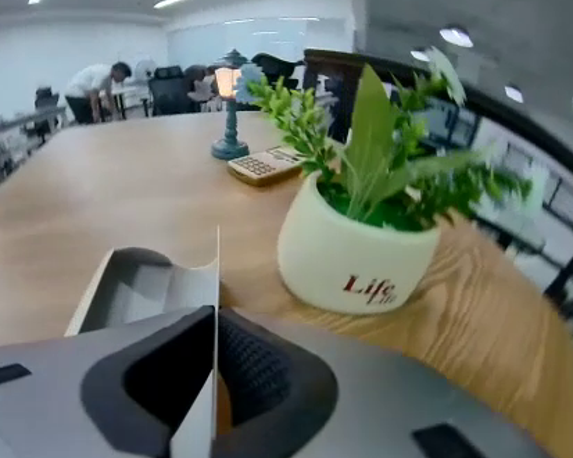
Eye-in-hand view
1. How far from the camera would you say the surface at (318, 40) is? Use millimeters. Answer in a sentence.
The distance from the camera to the surface at (318, 40) is 3692 mm.
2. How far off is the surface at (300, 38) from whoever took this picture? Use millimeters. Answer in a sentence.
The surface at (300, 38) has a depth from the camera of 3664 mm.
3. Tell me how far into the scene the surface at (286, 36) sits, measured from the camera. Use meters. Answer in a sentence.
Looking through the camera, the surface at (286, 36) is about 3.663 m away.
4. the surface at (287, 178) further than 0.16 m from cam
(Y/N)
Y.
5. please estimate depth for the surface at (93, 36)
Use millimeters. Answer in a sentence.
From the viewpoint of this photo, the surface at (93, 36) is 2242 mm away.
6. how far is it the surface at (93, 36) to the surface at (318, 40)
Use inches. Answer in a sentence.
The surface at (93, 36) and the surface at (318, 40) are 206.6 in apart.
